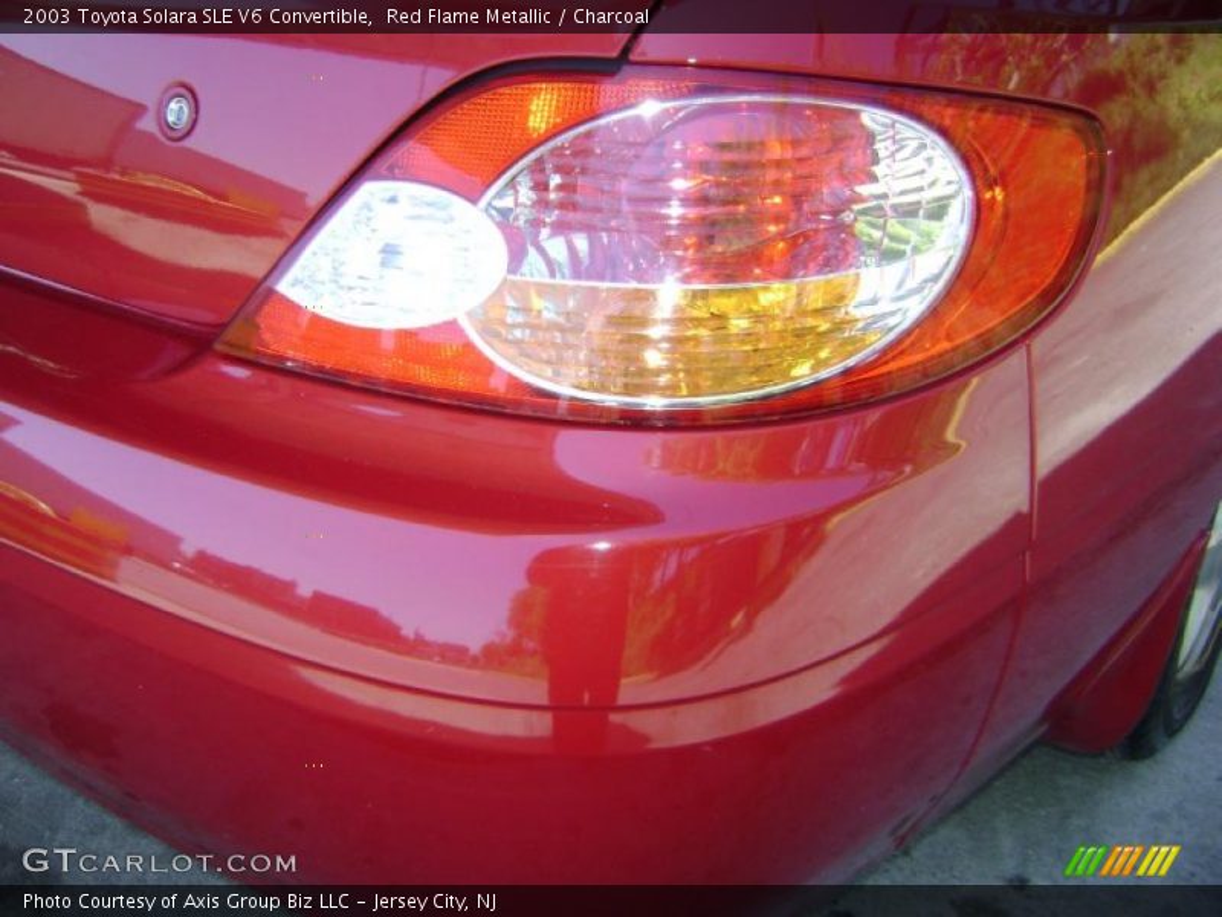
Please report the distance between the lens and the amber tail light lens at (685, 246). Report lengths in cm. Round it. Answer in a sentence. From the lens, the amber tail light lens at (685, 246) is about 113 cm away.
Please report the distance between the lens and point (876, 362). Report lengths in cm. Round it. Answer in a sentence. From the lens, point (876, 362) is about 116 cm away.
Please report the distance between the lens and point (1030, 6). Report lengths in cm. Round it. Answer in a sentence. From the lens, point (1030, 6) is about 115 cm away.
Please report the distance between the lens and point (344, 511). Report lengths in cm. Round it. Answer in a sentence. From the lens, point (344, 511) is about 113 cm away.
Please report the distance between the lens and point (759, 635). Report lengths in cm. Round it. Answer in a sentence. From the lens, point (759, 635) is about 112 cm away.
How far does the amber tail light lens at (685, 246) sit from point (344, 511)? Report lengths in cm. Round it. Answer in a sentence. The straight-line distance between point (344, 511) and the amber tail light lens at (685, 246) is 23 cm.
